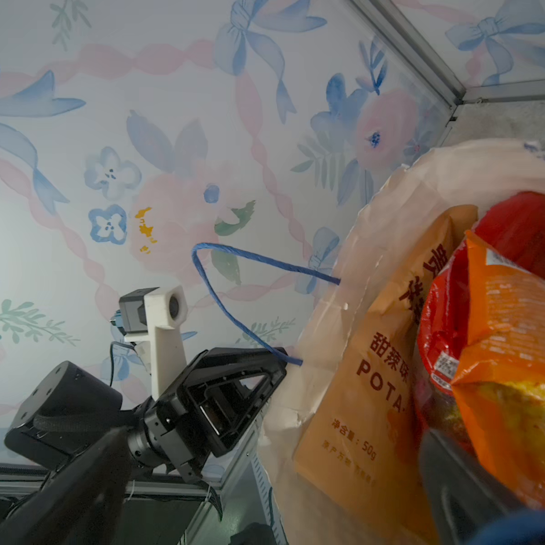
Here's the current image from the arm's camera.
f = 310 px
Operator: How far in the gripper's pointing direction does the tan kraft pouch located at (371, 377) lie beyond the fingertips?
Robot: approximately 0.10 metres
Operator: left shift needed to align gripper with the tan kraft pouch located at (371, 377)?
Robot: nope
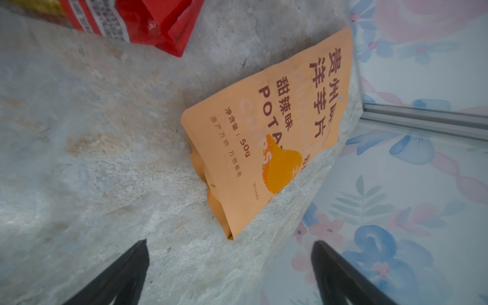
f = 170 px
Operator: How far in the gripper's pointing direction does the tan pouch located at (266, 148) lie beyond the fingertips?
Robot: approximately 0.09 metres
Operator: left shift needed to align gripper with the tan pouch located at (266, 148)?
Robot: nope
